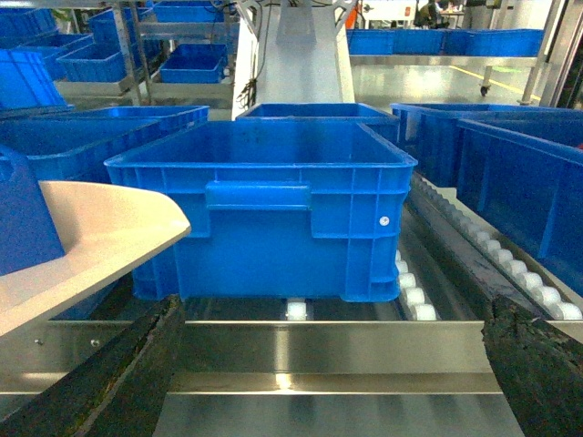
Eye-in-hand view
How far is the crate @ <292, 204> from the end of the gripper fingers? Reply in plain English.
From the end effector fingertips to the crate @ <292, 204> it is 26.6cm.
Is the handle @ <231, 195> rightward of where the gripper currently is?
No.
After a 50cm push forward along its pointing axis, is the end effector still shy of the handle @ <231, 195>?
No.
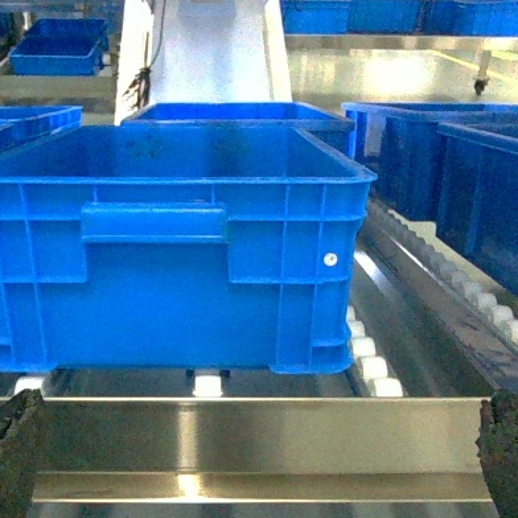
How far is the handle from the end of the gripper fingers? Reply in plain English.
From the end effector fingertips to the handle it is 29.2cm.
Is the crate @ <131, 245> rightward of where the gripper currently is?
No.
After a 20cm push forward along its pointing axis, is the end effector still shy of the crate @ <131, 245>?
Yes.
